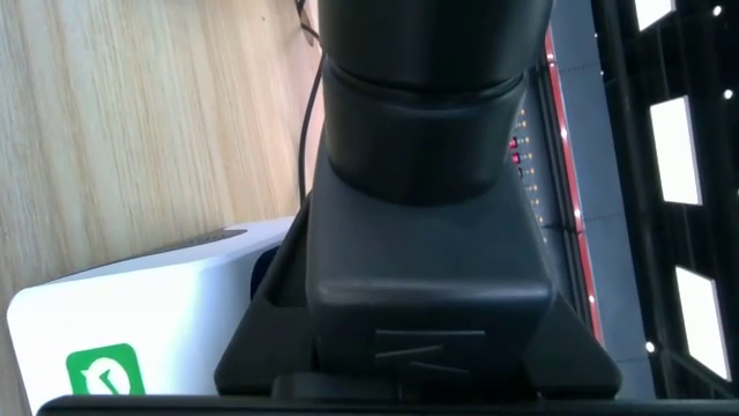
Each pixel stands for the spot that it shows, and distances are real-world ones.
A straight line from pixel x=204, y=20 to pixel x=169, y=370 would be 19.5 centimeters long.
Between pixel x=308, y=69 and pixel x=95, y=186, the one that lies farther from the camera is pixel x=308, y=69.
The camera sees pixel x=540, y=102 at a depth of 184.4 centimeters.
